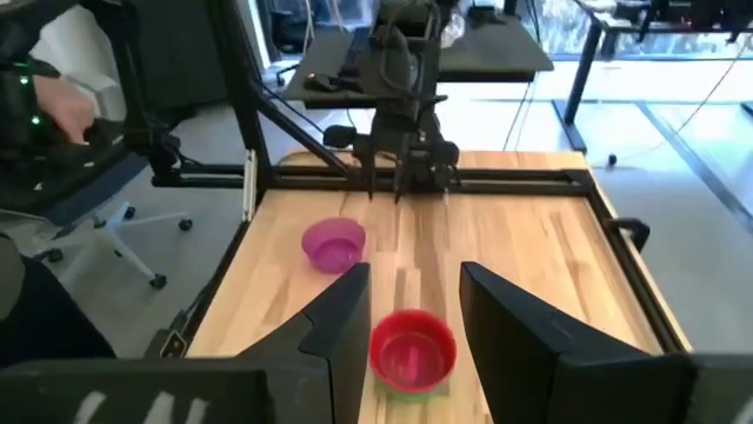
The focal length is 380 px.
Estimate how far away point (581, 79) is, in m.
2.706
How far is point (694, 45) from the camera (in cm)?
360.5
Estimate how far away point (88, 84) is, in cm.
158.4
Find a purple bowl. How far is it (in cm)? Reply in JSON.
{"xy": [333, 240], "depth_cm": 76.2}
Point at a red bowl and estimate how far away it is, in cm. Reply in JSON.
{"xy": [412, 351], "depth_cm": 54.8}
